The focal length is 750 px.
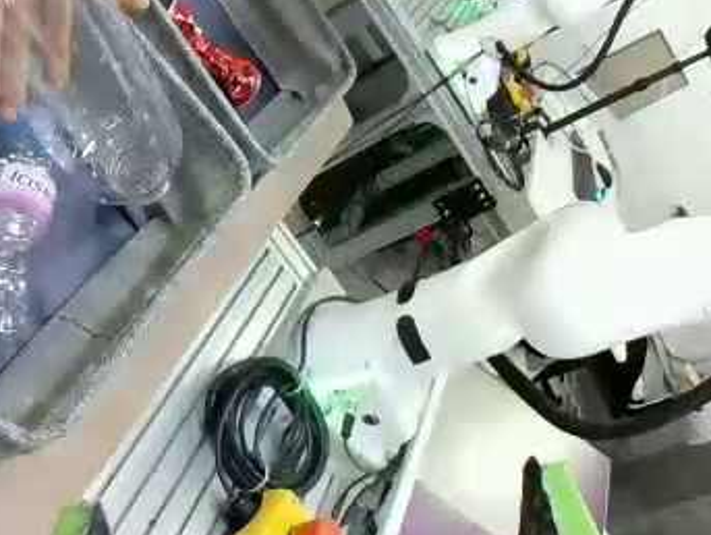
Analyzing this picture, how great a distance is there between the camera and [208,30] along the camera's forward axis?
2.572 feet

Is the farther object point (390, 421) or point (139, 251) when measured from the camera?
point (390, 421)

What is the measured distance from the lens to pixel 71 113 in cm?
51.4

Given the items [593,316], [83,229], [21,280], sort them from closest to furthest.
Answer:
[21,280], [83,229], [593,316]

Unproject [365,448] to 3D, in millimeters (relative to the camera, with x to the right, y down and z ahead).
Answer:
(12, 186, 757)

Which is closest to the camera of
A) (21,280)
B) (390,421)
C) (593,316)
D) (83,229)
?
(21,280)

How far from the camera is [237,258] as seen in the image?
0.672m

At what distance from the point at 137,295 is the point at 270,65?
39.2cm

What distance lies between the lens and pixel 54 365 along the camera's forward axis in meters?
0.482

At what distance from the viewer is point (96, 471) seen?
19.13 inches

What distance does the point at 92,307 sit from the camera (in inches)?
20.74

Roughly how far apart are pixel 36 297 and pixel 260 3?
0.465 metres

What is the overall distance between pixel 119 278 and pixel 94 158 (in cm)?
9.4

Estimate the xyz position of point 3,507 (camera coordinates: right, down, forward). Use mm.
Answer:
(-221, 151, 421)

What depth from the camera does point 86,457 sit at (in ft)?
1.576

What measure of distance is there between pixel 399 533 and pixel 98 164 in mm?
428

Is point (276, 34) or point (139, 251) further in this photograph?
point (276, 34)

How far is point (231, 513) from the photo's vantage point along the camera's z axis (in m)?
0.653

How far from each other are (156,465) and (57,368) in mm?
183

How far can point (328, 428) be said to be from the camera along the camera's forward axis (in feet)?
2.461

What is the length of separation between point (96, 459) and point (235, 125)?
31.7cm

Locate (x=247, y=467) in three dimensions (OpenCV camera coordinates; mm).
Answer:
(-97, 182, 664)

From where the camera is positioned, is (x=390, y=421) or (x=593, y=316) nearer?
(x=593, y=316)
